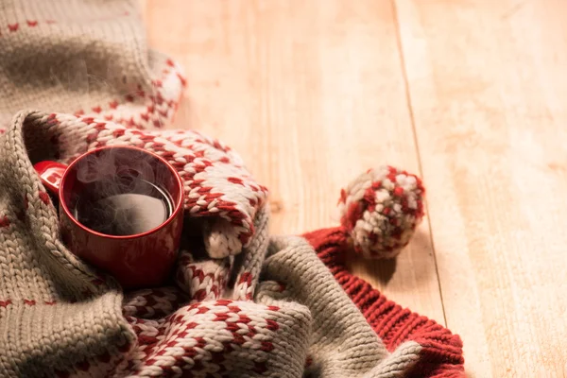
**Question:** Work out how long the dark coffee in mug at pixel [123, 206] is. Answer in a sentence.
**Answer:** In real life, the dark coffee in mug at pixel [123, 206] is about 0.067 m long.

**Question:** Before the grasp: does the mug rim at pixel [133, 235] fit within a 0.06 m grip aperture?
**Answer:** No

**Question:** Teleop here, how wide is the red ceramic mug at pixel [119, 212] so I can set the jaws? Answer in a sentence.
**Answer:** Edge to edge, the red ceramic mug at pixel [119, 212] spans 0.088 m.

**Question:** How far does the camera sit from the mug rim at pixel [133, 235]? Answer in a sentence.
**Answer:** The mug rim at pixel [133, 235] sits 0.694 m from the camera.

**Question:** 0.12 m wide hole, the knitted pom-pom at pixel [382, 211] pass or not
**Answer:** Yes

